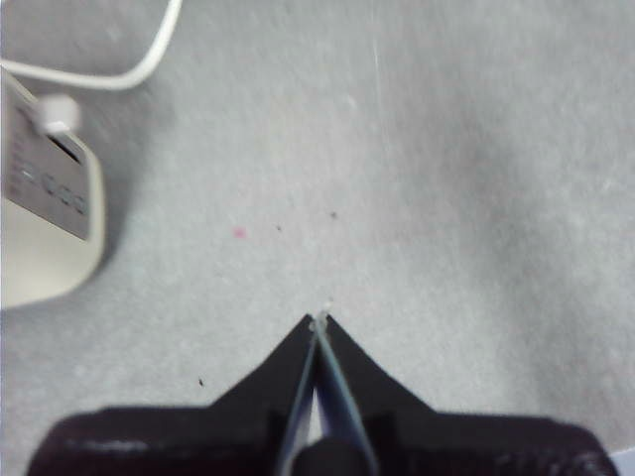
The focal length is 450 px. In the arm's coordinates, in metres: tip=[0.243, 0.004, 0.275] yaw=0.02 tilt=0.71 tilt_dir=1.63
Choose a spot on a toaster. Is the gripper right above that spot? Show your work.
Toaster: at (45, 229)
Where the gripper would land: (331, 368)
Offset right in the picture ≈ -0.192 m
Offset up in the picture ≈ 0.084 m
Picture right, in the arm's axes = (cos(yaw), sin(yaw)) = (cos(0.02), sin(0.02)) = (1.000, 0.020)
Picture up, in the arm's axes = (-sin(yaw), cos(yaw)) = (-0.020, 1.000)
Move = offset right × picture right + offset up × picture up = -0.192 × (1.000, 0.020) + 0.084 × (-0.020, 1.000) = (-0.194, 0.080) m
New position = tip + move = (0.243, 0.004) + (-0.194, 0.080) = (0.049, 0.084) m
Length of the move = √((-0.194)² + 0.080²) = 0.210 m
Lined up (within 0.02 m)? 0.210 ≥ 0.02, so no
